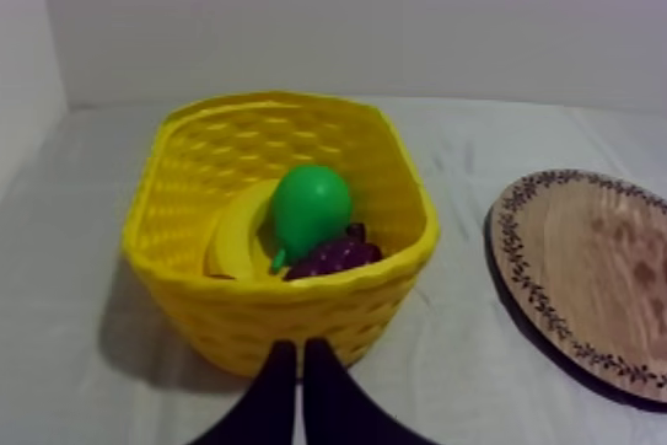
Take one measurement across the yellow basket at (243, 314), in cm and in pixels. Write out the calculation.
True size ≈ 17.7 cm
Opposite edges: (122, 249), (435, 213)
Size in pixels = √((435 − 122)² + (249 − 213)²) = 315 px
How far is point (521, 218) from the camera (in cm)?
41.4
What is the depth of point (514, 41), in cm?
57.7
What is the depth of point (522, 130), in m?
0.556
